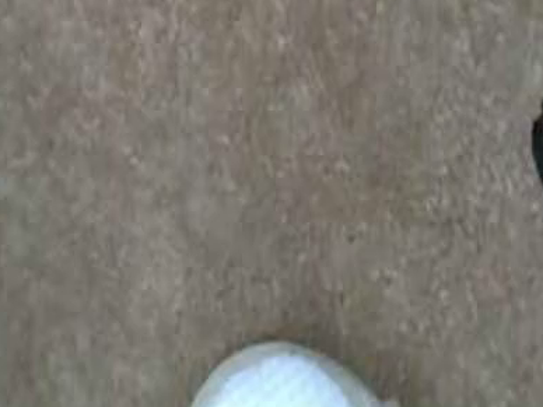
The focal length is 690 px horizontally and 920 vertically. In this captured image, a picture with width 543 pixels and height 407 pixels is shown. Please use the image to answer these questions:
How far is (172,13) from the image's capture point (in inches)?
9.44

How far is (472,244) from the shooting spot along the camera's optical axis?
0.692 ft

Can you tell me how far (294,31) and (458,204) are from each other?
66mm

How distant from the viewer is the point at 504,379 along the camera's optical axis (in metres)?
0.210

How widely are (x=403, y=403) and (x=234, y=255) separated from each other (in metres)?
0.064

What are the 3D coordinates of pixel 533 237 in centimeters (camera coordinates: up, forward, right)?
(-0.7, 20.6, 7.6)

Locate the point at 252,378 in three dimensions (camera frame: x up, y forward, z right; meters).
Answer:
(-0.042, 0.221, -0.006)

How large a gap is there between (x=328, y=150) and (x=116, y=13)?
0.089 m

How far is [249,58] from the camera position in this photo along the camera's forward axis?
23.0 centimetres

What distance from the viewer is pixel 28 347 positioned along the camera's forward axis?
0.262 meters

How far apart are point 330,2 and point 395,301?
0.075 m

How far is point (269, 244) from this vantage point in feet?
0.750

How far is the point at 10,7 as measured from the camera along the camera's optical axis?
26.4cm

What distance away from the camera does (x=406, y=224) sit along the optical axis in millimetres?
216

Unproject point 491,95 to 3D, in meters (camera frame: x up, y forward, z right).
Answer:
(0.025, 0.212, 0.066)

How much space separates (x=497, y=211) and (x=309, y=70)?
66mm

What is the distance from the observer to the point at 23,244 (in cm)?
26.2

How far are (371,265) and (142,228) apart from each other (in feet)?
0.268
